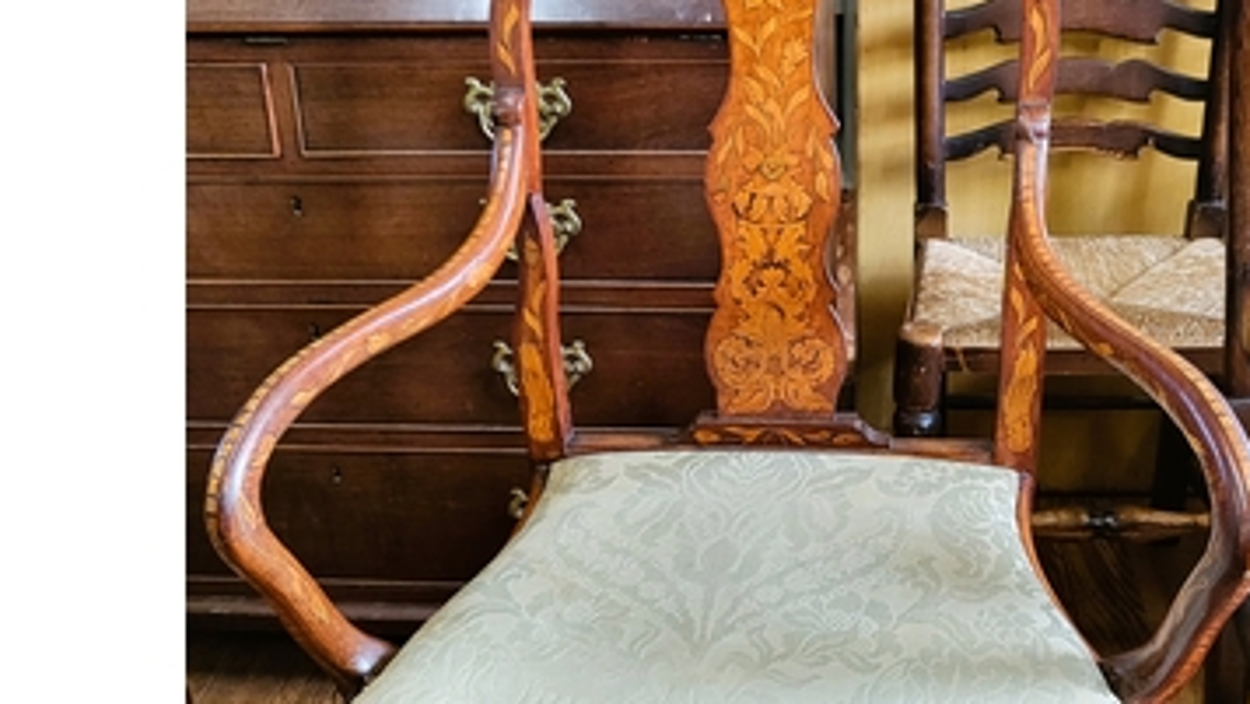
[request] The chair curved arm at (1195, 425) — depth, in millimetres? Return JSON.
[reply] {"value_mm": 1366}
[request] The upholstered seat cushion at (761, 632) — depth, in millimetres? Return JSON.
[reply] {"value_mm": 1444}
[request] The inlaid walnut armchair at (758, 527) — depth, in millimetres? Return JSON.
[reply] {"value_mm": 1569}
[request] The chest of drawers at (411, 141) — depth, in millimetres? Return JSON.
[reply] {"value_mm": 1949}
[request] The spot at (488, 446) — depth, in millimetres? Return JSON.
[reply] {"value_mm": 2088}
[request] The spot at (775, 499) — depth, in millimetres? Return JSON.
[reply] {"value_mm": 1605}
